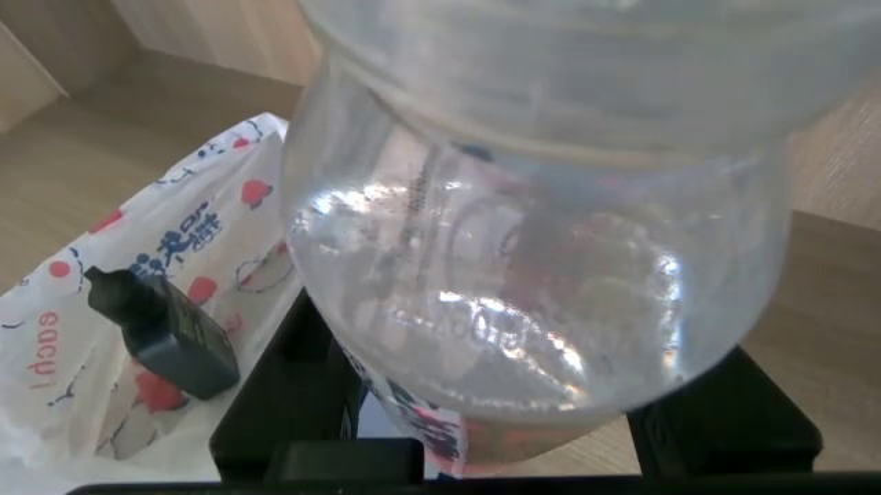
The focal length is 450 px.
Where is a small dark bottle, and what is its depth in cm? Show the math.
Position in the image: (175, 338)
Edge pixels: (91, 267), (228, 387)
Size in pixels = √((228 − 91)² + (387 − 267)²) = 182 px
Actual size ≈ 13.0 cm
Depth = focal length × actual size / size in pixels = 450 × 13.0 / 182 = 32.1 cm
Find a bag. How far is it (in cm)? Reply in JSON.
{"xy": [102, 425], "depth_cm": 33.4}
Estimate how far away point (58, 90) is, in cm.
63.9
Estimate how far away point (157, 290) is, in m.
0.310
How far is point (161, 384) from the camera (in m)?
0.355
